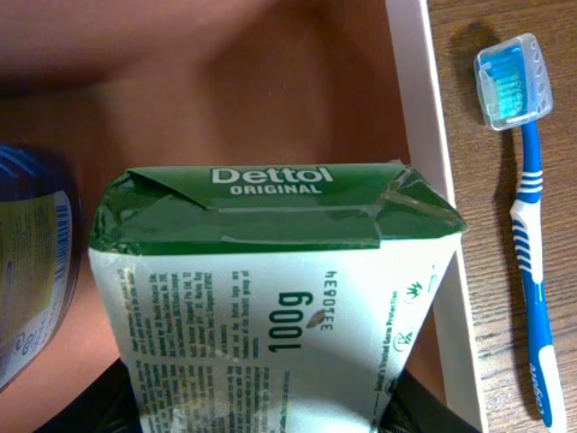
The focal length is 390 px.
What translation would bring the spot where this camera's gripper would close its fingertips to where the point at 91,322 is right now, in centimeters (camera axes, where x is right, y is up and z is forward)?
(-7.4, -1.1, 6.3)

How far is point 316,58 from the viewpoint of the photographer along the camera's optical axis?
168mm

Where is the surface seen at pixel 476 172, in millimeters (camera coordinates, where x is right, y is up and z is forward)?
(88, 21, 189)

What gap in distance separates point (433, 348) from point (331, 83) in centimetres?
11.5

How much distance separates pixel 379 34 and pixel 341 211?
53 mm

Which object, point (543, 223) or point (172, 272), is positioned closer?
point (172, 272)

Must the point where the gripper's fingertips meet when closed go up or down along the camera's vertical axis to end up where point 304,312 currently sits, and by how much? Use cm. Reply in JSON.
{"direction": "up", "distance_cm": 1.9}

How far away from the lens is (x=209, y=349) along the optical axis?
0.06m

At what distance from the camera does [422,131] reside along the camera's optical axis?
0.09m

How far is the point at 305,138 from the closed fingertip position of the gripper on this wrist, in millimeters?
103

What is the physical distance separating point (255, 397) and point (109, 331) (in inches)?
4.52

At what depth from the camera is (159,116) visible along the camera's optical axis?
0.16m

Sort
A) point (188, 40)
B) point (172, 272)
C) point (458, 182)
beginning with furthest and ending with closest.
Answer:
1. point (458, 182)
2. point (188, 40)
3. point (172, 272)

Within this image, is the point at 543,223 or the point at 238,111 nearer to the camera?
the point at 238,111

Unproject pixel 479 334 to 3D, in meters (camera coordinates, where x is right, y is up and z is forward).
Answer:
(0.092, -0.058, 0.196)

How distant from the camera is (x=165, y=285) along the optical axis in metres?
0.06

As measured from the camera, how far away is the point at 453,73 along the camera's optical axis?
18.3 cm

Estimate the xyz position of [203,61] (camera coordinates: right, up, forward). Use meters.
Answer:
(-0.035, 0.063, 0.156)

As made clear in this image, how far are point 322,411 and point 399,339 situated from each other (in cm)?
2.2

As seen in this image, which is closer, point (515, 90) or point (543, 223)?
point (515, 90)

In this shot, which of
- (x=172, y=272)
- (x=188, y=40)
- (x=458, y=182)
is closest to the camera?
(x=172, y=272)

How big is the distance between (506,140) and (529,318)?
86mm

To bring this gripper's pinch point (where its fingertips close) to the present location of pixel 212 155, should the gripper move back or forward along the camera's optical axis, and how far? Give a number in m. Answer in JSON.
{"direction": "forward", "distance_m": 0.068}

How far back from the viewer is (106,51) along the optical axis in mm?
130

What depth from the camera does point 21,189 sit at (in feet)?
0.34

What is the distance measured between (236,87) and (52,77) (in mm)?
71

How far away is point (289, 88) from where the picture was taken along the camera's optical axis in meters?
0.17
